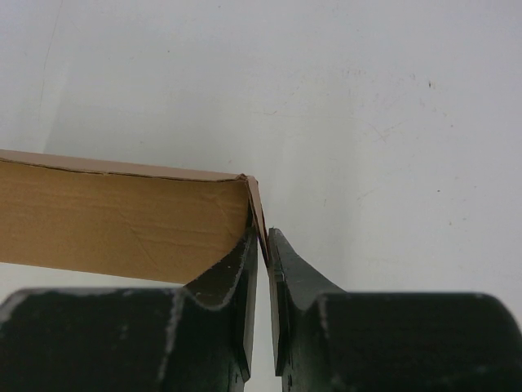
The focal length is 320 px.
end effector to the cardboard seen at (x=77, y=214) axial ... 2 cm
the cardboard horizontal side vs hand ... Left
